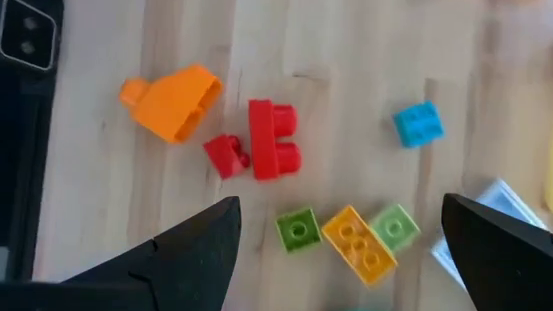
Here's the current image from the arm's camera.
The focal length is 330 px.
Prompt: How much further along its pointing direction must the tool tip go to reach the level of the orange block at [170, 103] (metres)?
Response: 0.153

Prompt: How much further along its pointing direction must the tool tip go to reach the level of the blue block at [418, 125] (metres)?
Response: 0.174

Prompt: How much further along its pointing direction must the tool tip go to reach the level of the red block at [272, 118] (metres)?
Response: 0.155

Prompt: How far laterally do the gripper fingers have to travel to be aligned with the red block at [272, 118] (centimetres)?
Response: left: 4.7

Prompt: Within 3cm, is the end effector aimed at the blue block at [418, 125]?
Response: no

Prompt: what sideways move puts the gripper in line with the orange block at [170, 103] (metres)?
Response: left: 0.125

